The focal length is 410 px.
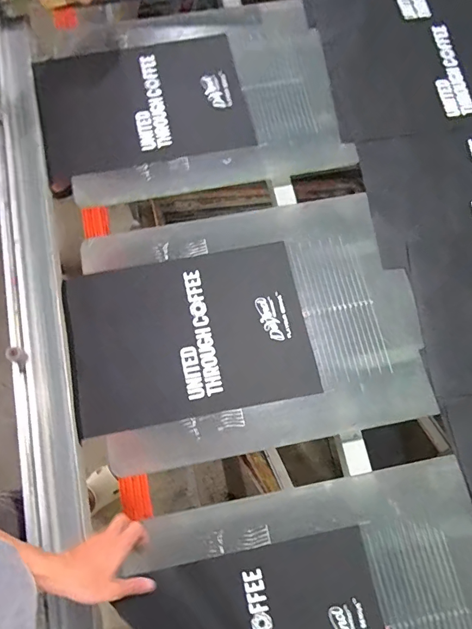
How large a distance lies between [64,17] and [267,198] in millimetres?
706

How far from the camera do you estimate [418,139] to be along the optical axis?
36.95 inches

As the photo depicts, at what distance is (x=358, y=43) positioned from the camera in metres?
1.054

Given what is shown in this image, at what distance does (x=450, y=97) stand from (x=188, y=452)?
93.7 cm

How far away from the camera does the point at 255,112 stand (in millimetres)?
943

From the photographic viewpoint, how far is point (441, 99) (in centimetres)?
97.9

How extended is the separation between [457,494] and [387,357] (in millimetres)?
250

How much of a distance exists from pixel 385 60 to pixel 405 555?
3.392 ft

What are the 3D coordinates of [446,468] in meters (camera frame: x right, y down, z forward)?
(0.349, 0.259, 0.678)

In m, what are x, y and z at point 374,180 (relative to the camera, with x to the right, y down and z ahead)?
(0.277, -0.264, 0.886)

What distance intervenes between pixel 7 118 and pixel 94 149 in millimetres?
257

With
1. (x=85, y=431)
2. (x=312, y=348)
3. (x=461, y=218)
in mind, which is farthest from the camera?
(x=461, y=218)

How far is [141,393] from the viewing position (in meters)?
0.697

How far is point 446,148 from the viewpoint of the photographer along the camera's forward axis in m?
0.930

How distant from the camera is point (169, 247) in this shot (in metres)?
0.784

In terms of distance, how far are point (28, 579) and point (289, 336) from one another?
528 millimetres

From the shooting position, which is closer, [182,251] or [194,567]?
[194,567]

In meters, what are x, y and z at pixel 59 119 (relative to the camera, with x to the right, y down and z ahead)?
(-0.413, -0.446, 0.993)

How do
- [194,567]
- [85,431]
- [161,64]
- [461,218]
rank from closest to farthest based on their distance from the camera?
[194,567] → [85,431] → [461,218] → [161,64]

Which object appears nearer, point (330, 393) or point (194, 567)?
point (194, 567)

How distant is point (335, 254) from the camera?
0.822 meters

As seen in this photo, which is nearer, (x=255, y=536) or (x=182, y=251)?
(x=255, y=536)

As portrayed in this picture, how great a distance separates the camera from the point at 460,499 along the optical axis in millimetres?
663
